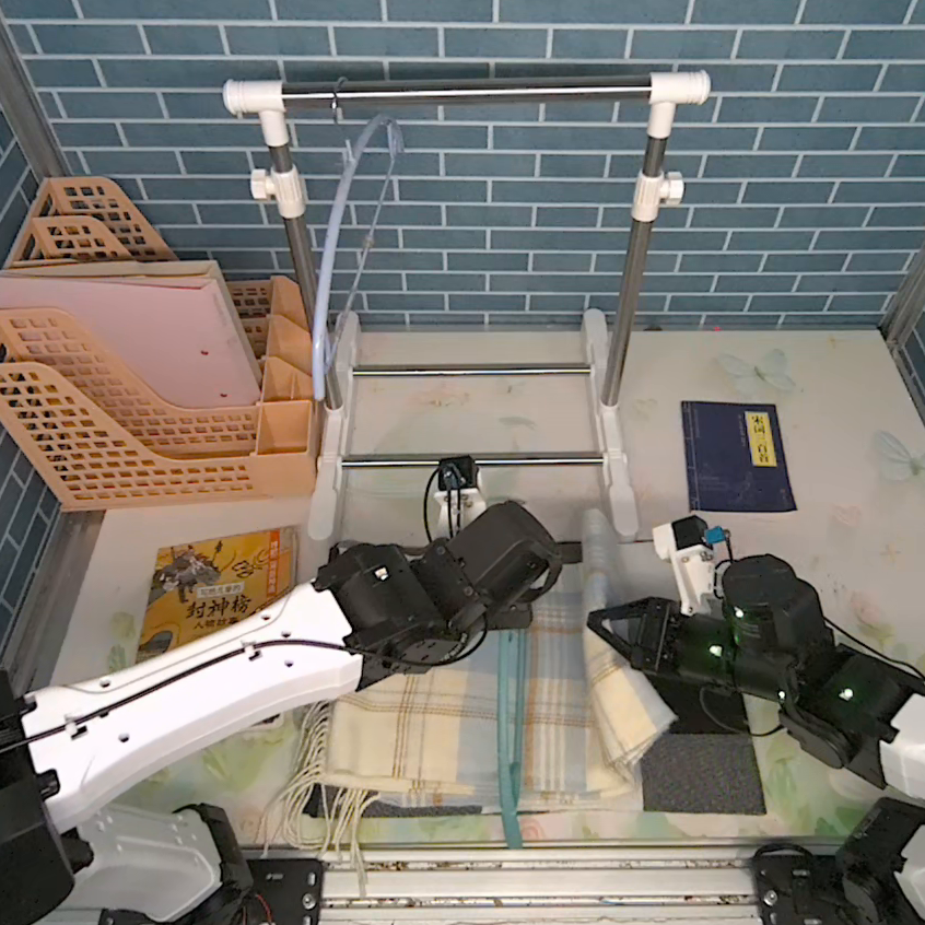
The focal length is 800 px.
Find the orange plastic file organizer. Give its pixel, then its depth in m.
(91, 436), 0.917 m
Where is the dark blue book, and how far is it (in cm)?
(737, 455), 108.6 cm
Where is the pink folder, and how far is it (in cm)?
(178, 342), 92.0 cm
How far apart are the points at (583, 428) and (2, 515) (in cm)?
73.2
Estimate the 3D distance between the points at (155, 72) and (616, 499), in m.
0.758
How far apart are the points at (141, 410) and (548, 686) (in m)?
0.598
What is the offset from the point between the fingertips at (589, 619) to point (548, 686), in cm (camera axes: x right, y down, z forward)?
-3.5, 9.1, 7.2
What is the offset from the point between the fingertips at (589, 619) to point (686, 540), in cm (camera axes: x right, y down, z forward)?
8.4, -8.5, -4.2
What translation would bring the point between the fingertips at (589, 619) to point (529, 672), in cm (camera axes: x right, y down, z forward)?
-5.4, 8.2, 8.6
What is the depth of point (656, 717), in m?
0.749
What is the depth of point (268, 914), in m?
0.742
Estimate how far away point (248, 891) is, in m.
0.670
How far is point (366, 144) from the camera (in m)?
0.815
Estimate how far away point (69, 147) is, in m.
1.027
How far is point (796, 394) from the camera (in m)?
1.169
